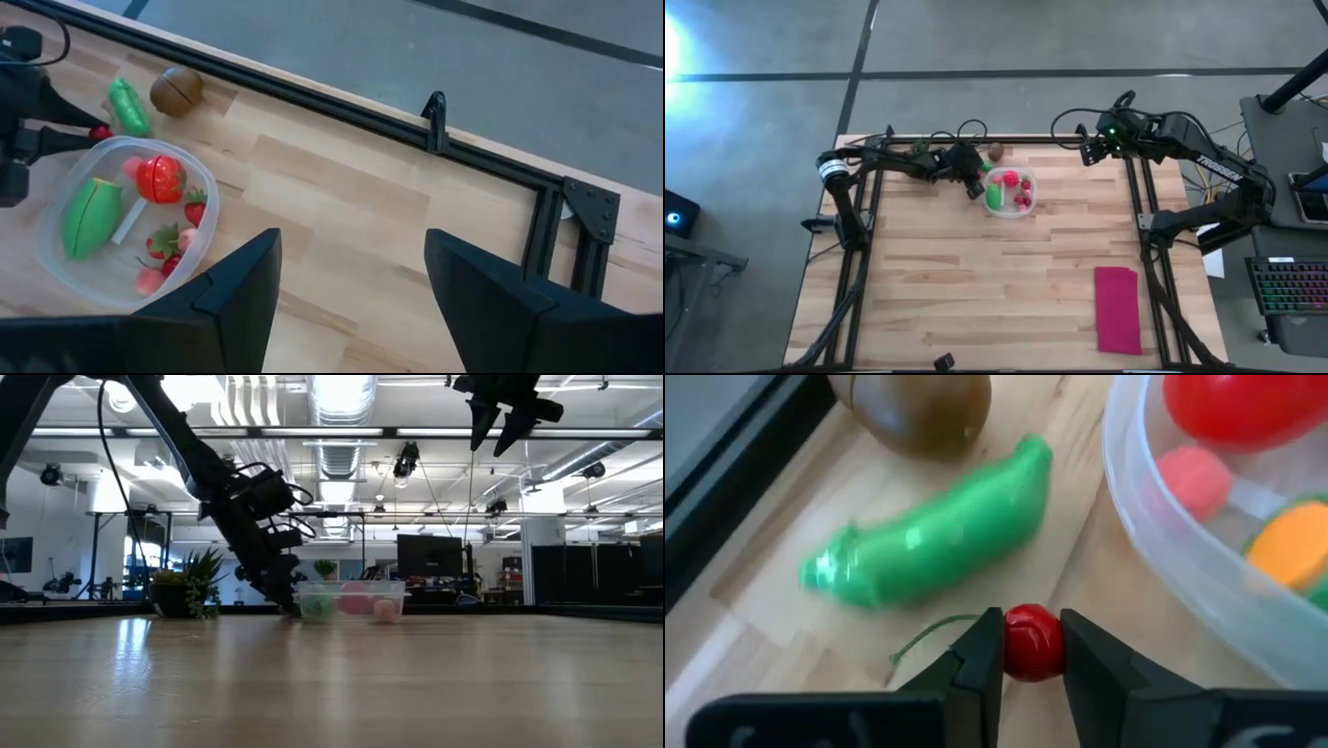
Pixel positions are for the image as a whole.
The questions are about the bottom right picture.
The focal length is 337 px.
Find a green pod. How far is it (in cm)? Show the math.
Pixel: (937, 529)
Edges: (825, 592), (1048, 483)
Size in pixels = √((1048 - 825)² + (592 - 483)²) = 248 px
Actual size ≈ 8.6 cm
Depth = focal length × actual size / size in pixels = 337 × 8.6 / 248 = 11.7 cm
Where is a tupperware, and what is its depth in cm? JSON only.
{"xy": [1192, 566], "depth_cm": 8.0}
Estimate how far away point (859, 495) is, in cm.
14.7
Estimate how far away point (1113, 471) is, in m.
0.093
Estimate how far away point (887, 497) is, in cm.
14.6
